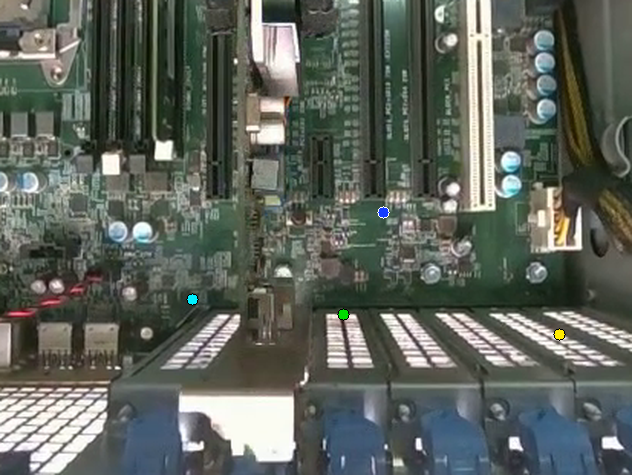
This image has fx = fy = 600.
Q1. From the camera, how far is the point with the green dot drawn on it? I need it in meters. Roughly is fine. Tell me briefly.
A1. The depth is 0.23 meters.

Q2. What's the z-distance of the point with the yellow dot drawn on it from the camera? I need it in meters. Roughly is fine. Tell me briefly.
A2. The point with the yellow dot drawn on it sits about 0.19 meters away.

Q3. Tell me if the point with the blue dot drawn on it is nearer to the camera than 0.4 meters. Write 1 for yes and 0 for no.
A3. 1

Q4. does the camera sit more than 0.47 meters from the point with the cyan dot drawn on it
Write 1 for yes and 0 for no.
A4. 0

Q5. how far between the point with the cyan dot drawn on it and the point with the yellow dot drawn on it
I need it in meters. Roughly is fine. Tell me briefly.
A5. 0.14 meters or so.

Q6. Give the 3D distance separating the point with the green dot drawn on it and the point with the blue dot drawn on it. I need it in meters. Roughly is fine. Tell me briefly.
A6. It's about 0.04 meters.

